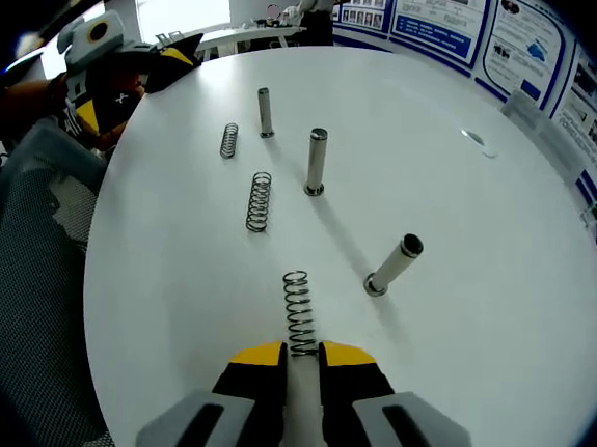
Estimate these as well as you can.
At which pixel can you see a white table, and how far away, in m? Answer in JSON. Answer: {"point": [466, 232], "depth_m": 0.163}
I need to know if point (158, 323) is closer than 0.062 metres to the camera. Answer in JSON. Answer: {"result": false}
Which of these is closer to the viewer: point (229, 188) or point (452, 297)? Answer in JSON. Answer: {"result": "point (452, 297)"}
